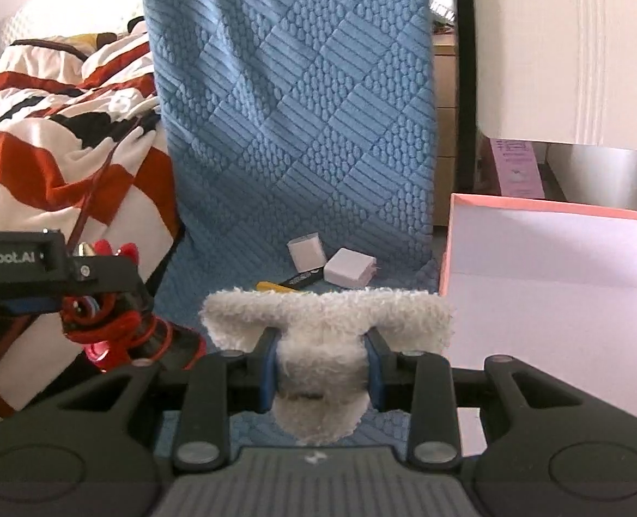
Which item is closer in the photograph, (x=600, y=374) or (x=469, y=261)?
(x=600, y=374)

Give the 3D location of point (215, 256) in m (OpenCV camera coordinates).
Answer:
(-0.149, -0.003, 0.574)

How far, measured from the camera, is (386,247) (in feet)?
1.74

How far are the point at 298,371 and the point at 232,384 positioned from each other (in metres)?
0.03

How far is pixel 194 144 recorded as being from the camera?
510mm

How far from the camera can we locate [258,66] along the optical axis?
450mm

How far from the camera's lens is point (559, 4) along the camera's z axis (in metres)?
0.34

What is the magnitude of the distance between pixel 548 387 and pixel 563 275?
0.46 m

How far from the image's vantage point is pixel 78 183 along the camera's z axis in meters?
0.43

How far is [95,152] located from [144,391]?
0.54 m

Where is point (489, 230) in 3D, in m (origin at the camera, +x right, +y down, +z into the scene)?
(0.202, -0.033, 0.449)

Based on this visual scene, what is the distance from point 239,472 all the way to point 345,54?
458 millimetres

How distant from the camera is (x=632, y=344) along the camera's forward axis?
351mm

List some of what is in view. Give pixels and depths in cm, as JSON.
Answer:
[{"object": "open pink box", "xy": [584, 284], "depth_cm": 44.3}, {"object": "plush", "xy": [328, 325], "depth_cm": 13.0}, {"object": "blue cover", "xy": [290, 83], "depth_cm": 45.5}]

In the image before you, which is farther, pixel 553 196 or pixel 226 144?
pixel 553 196

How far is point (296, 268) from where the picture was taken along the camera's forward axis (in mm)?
554

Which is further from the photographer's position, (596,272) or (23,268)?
(596,272)

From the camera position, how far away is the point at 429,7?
14.94 inches
